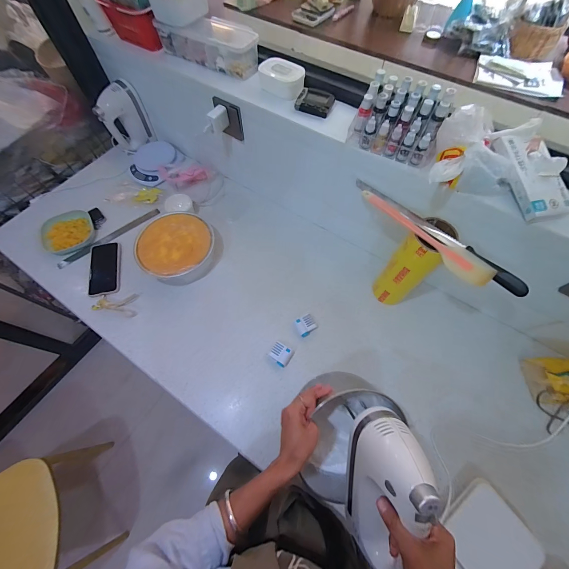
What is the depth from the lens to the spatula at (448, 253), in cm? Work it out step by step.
Edge pixels: (364, 190), (489, 282)
Physical size across the view ≈ 29.8 cm
Size in pixels = √((489 − 364)² + (282 − 190)²) = 155 px
Focal length ≈ 270 px
Distance = focal length × physical size / size in pixels = 270 × 29.8 / 155 = 51.9 cm
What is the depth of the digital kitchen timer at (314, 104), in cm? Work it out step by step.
Edge pixels: (298, 96), (332, 108)
Physical size across the view ≈ 8.3 cm
Size in pixels = √((332 − 298)² + (108 − 96)²) = 36 px
Distance = focal length × physical size / size in pixels = 270 × 8.3 / 36 = 62.2 cm
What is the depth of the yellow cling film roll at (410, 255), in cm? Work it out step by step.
Edge pixels: (375, 298), (450, 224)
Physical size across the view ≈ 24.8 cm
Size in pixels = √((450 − 375)² + (298 − 224)²) = 105 px
Distance = focal length × physical size / size in pixels = 270 × 24.8 / 105 = 63.8 cm
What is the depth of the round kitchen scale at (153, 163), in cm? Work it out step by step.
Edge pixels: (164, 141), (140, 183)
Physical size across the view ≈ 16.6 cm
Size in pixels = √((164 − 140)² + (183 − 141)²) = 48 px
Distance = focal length × physical size / size in pixels = 270 × 16.6 / 48 = 93.4 cm
